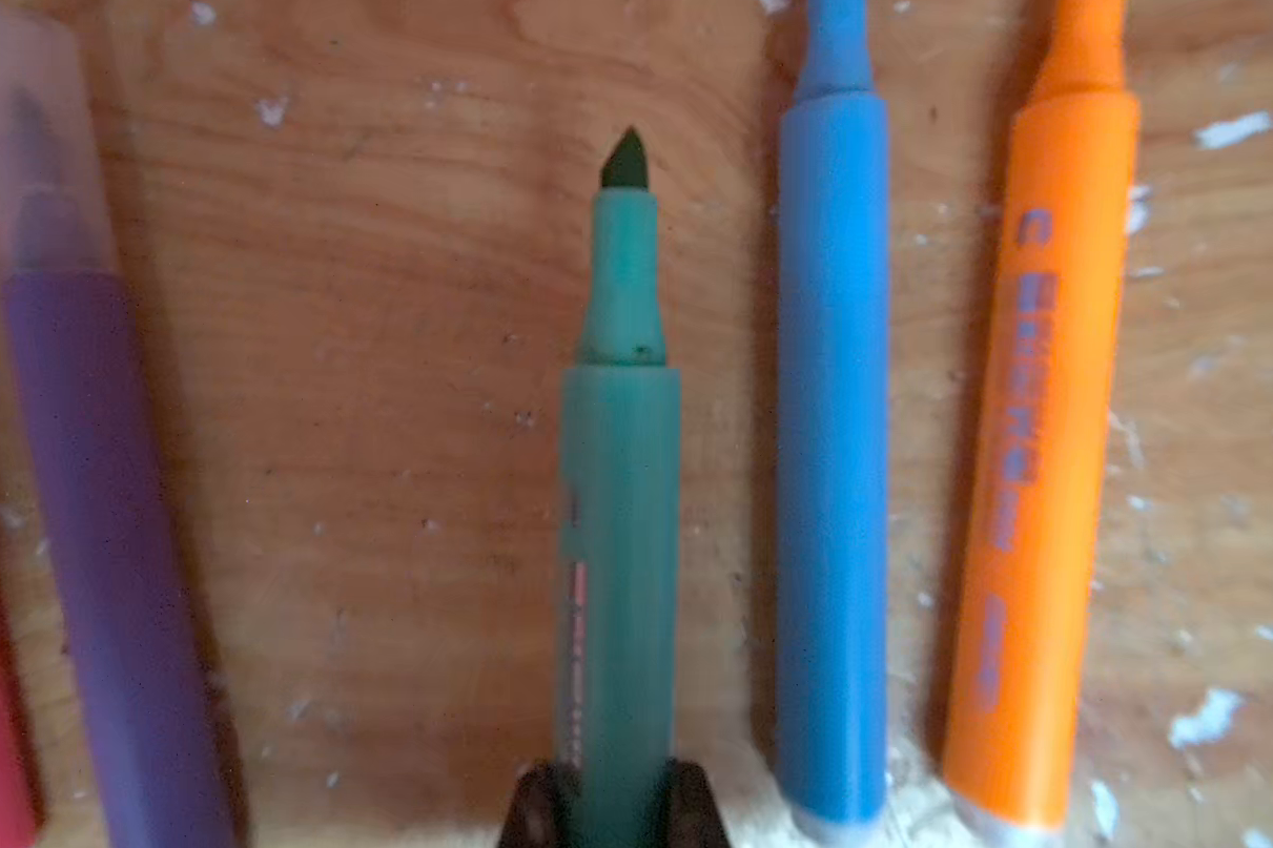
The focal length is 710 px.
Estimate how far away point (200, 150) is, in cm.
11.2
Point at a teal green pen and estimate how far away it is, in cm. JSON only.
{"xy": [621, 508], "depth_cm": 8.1}
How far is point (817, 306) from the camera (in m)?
0.099
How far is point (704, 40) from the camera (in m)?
0.109
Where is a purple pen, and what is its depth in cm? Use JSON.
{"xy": [120, 604], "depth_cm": 10.4}
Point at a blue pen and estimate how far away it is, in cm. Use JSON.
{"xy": [835, 452], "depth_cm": 9.9}
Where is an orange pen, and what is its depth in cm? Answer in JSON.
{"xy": [1037, 473], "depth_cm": 9.8}
